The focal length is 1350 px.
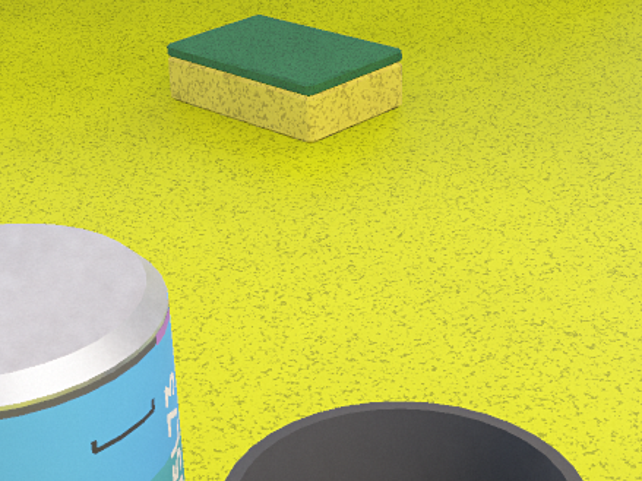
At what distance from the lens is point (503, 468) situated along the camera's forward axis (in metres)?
0.28

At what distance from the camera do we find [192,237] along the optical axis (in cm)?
54.1

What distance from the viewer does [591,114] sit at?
64.8 cm

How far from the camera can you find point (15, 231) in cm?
29.3

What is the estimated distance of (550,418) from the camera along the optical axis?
419mm

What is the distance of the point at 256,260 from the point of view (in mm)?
521

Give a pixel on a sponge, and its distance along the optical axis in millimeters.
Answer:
[285, 76], 623 millimeters

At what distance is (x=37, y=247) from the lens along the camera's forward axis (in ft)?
0.94

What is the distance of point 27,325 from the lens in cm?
25.5

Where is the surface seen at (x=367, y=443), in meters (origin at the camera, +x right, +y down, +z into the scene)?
(0.010, 0.043, 0.291)
